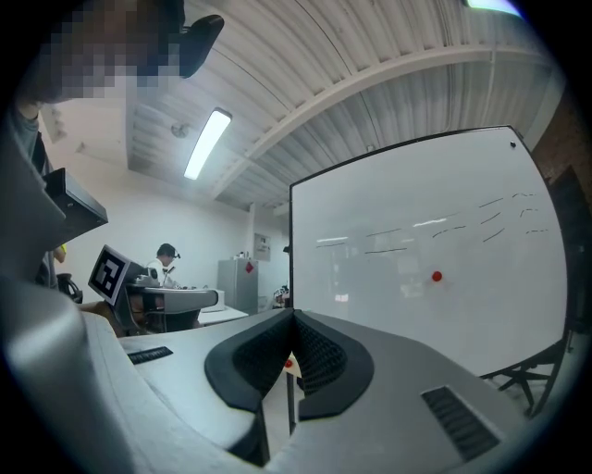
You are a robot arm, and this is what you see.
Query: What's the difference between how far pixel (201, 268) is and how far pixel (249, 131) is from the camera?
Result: 0.79 m
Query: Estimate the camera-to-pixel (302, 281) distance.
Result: 0.64 m
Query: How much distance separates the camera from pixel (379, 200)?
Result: 0.51 m
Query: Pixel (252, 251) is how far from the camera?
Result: 3.25 m
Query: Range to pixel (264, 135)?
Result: 1.72 m
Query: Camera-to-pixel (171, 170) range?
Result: 2.05 m
